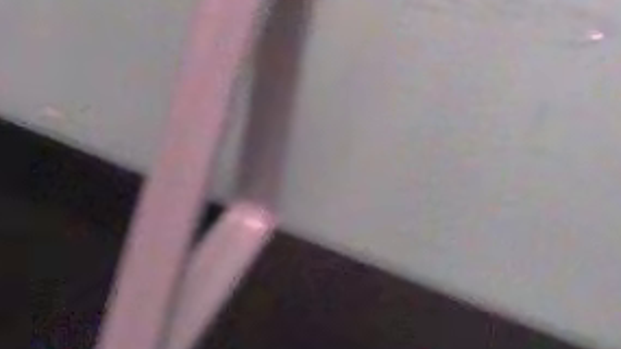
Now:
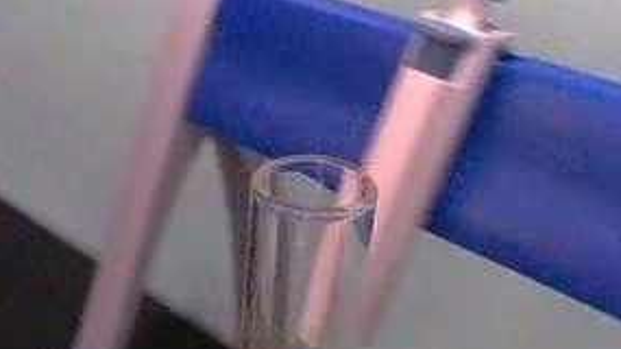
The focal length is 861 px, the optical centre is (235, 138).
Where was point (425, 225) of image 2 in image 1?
out of view
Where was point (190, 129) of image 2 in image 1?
out of view
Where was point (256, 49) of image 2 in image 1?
out of view
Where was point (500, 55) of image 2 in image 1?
out of view
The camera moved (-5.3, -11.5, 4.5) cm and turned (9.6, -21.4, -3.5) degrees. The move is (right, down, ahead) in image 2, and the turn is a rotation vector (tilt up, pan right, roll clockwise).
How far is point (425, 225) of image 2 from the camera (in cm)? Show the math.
In image 1: out of view, so can't triangulate
Depth ≈ 30.2 cm
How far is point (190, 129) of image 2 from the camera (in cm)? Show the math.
In image 1: out of view, so can't triangulate
Depth ≈ 38.4 cm
